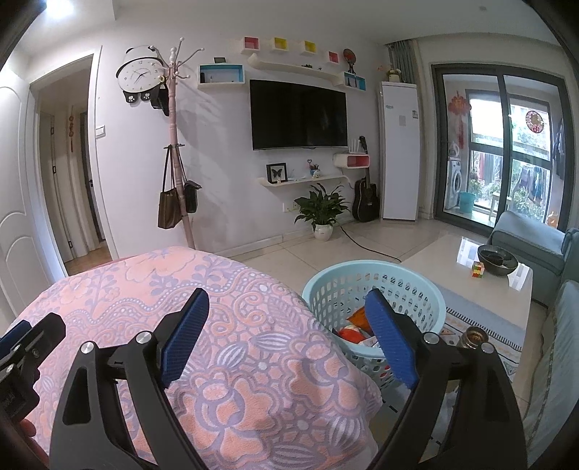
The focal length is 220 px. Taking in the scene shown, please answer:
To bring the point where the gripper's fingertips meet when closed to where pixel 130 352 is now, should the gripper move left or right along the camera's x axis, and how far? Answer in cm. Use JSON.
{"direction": "left", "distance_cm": 5.7}

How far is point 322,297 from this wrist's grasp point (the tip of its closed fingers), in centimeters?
34.1

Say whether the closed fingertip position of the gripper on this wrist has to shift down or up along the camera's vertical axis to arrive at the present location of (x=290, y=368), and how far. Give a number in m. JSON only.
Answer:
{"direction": "down", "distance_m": 0.078}

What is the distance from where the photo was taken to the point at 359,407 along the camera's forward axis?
12.8 centimetres

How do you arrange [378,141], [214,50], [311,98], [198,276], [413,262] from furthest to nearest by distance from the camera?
[378,141], [311,98], [214,50], [413,262], [198,276]

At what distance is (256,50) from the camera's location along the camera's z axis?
1406mm

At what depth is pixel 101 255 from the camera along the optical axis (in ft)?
6.72

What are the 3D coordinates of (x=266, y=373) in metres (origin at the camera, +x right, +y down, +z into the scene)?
(-0.019, 0.118, 0.163)

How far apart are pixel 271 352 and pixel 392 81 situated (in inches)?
113.17

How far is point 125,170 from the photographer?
126.1cm

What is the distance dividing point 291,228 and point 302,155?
0.72 metres

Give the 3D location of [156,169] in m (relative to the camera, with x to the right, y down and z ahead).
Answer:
(-0.974, -0.482, 1.384)

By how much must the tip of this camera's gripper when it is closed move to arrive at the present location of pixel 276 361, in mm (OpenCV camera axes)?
(-12, 76, 46)

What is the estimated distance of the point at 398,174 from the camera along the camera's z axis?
2306 mm

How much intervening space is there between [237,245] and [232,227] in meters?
0.18

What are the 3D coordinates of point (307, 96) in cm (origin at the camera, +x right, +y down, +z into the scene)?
(16.9, -128.1, 177.3)

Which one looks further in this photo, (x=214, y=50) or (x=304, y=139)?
(x=304, y=139)

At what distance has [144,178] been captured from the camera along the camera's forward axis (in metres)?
1.36

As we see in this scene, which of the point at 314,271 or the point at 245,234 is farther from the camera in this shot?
the point at 245,234

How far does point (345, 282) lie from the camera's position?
1.571ft

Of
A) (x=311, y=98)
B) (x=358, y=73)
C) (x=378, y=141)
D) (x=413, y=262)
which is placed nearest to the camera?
(x=413, y=262)

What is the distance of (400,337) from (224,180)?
1.80 metres

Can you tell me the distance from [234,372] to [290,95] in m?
2.05

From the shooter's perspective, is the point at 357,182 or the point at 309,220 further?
the point at 357,182

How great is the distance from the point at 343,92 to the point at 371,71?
690 millimetres

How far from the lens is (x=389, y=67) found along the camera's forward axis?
82.67 inches

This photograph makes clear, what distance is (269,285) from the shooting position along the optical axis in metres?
0.28
